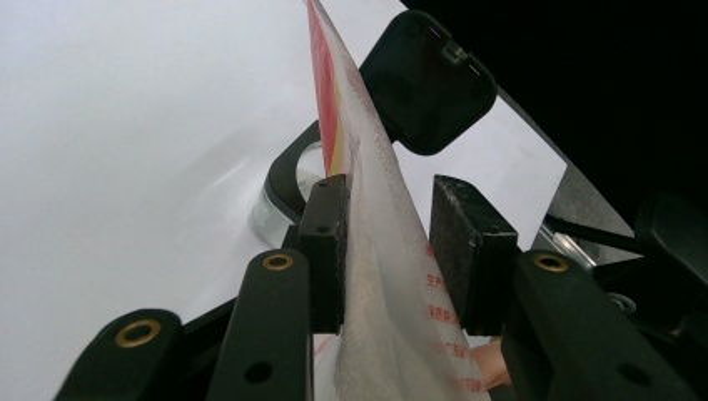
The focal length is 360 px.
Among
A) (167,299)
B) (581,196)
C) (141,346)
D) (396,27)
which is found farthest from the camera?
(581,196)

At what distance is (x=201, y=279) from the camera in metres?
0.248

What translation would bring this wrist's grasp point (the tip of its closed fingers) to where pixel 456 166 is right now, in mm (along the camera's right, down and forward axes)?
(98, -41, 263)

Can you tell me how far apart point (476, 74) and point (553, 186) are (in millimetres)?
294

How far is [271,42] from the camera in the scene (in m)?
0.340

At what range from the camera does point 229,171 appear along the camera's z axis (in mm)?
282

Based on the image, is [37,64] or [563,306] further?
[37,64]

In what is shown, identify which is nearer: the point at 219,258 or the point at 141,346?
the point at 141,346

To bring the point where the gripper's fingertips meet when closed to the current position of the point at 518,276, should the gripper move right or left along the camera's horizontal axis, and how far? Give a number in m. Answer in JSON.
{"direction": "right", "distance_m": 0.024}

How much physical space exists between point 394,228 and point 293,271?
2.8 cm

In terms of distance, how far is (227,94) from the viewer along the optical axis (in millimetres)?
304

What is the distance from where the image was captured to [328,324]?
3.21 inches

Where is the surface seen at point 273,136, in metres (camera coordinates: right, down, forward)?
(-0.067, -0.054, 0.307)

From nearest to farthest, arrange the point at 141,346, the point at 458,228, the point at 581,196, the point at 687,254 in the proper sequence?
1. the point at 141,346
2. the point at 458,228
3. the point at 687,254
4. the point at 581,196

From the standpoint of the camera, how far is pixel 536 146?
0.435 m

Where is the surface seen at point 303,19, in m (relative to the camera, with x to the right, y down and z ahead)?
(-0.050, -0.183, 0.365)

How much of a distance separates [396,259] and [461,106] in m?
0.147

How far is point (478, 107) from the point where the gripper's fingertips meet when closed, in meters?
0.119

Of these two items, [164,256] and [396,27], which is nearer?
[396,27]

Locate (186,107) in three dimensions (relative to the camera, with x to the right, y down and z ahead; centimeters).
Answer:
(-13.2, -7.3, 28.6)

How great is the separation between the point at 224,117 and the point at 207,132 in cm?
2.0

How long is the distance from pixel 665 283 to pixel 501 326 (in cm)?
38.0

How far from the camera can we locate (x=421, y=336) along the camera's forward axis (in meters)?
0.075

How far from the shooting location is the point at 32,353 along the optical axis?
20.1 cm

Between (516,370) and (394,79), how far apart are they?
0.178m

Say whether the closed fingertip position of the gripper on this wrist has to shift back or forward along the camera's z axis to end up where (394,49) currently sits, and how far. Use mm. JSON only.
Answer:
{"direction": "forward", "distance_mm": 91}

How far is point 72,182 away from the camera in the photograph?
0.779ft
